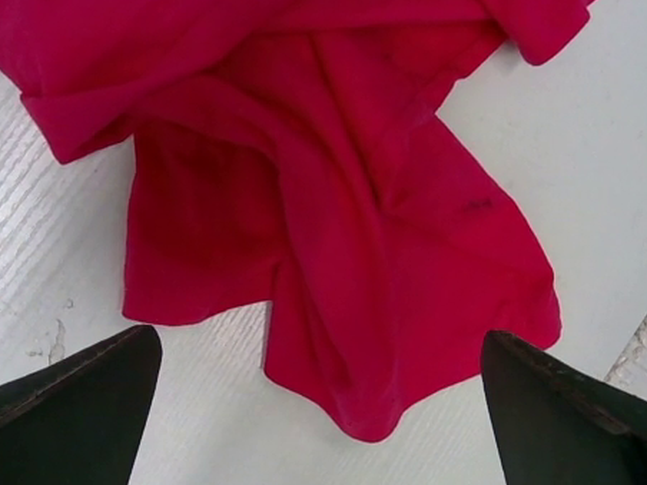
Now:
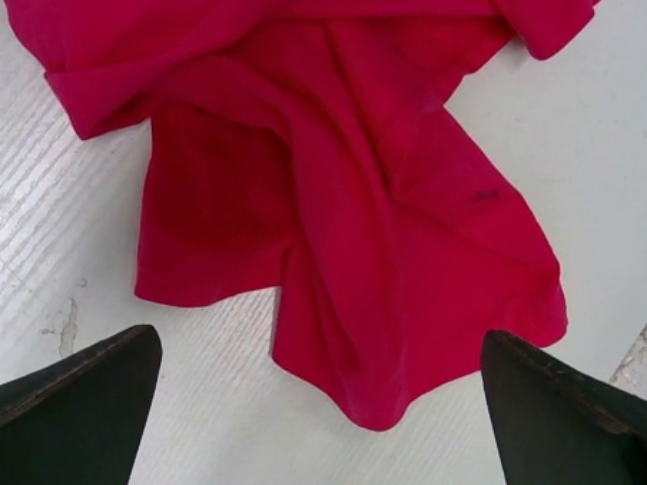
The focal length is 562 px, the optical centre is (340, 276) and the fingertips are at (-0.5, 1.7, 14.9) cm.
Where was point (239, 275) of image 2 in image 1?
[228, 291]
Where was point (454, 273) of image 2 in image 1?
[447, 282]
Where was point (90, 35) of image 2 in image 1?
[66, 59]
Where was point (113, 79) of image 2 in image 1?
[92, 104]
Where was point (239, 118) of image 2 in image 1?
[224, 138]
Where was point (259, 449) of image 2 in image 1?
[252, 462]
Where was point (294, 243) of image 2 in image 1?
[283, 259]
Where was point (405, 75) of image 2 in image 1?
[395, 86]
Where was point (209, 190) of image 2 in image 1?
[195, 208]
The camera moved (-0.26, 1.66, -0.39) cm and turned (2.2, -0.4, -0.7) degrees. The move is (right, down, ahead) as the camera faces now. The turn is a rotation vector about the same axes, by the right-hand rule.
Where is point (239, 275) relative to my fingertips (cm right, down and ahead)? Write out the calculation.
In image 1: (228, 291)
Lens distortion: small
With the camera's turn undone = (228, 291) rotated by (-2.2, 0.4, 0.7) degrees = (232, 311)
Shift in y = 311 − 275 = 36 px
Pixels from centre = 311 − 276 = 35 px
Depth = (focal length × move down − pixels from centre × move ahead) / shift = (562 × 1.66 − 35 × (-0.39)) / 36 = (932.92 − (-13.65)) / 36 = 946.57 / 36 = 26.3 cm
Right of the camera = (x − centre x) × depth / focal length = (239 − 340) × 26.3 / 562 = -4.7 cm
Down from the camera = (y − centre y) × depth / focal length = (275 − 276) × 26.3 / 562 = 0.0 cm
From the fingertips = (right, down, depth) − fingertips = (-4.7, 0.0, 26.3) − (-0.5, 1.7, 14.9) = (-4.2, -1.7, 11.4) cm
Between the fingers? no
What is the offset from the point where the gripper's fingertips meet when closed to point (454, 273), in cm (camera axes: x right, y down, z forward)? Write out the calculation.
In image 1: (447, 282)
Lens distortion: small
With the camera's turn undone = (447, 282) rotated by (-2.2, 0.4, 0.7) degrees = (451, 305)
Shift in y = 305 − 273 = 32 px
Pixels from centre = 305 − 276 = 29 px
Depth = (focal length × move down − pixels from centre × move ahead) / shift = (562 × 1.66 − 29 × (-0.39)) / 32 = (932.92 − (-11.31)) / 32 = 944.23 / 32 = 29.5 cm
Right of the camera = (x − centre x) × depth / focal length = (454 − 340) × 29.5 / 562 = 6.0 cm
Down from the camera = (y − centre y) × depth / focal length = (273 − 276) × 29.5 / 562 = -0.2 cm
From the fingertips = (right, down, depth) − fingertips = (6.0, -0.2, 29.5) − (-0.5, 1.7, 14.9) = (6.5, -1.9, 14.6) cm
Between the fingers? no
